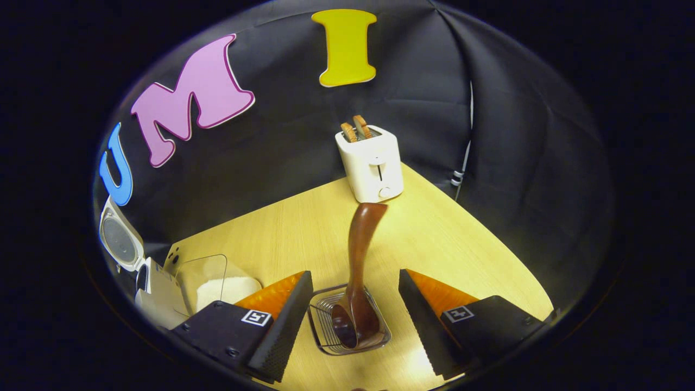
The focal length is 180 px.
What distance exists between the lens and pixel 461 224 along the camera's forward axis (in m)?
0.299

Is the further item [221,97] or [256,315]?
[221,97]

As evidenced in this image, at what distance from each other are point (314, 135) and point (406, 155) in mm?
305

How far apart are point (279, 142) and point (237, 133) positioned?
0.396 ft

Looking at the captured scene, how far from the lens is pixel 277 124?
0.368 metres

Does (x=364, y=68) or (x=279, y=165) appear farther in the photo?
(x=279, y=165)

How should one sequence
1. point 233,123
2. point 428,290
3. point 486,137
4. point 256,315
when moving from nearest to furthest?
point 256,315
point 428,290
point 233,123
point 486,137

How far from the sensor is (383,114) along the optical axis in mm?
448

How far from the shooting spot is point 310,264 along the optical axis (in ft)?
1.047

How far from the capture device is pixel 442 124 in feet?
1.441

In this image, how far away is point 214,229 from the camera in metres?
0.503

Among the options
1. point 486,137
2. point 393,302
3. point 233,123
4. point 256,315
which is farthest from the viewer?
point 486,137

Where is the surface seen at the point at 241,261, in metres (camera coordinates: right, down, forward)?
(-0.276, 0.177, 0.358)

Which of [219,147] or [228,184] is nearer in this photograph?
[219,147]

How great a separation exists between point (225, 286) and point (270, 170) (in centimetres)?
36.8

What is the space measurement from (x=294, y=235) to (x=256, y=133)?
0.306m

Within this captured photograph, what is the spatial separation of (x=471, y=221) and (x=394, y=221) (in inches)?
6.67

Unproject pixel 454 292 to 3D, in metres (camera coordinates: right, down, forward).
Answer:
(0.072, 0.071, 0.086)

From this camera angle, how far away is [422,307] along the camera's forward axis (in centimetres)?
8.1

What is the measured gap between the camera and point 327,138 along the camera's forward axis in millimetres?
460

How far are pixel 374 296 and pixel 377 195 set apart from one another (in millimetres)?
248

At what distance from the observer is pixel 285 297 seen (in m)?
0.097

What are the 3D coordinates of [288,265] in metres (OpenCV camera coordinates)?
(-0.128, 0.155, 0.327)
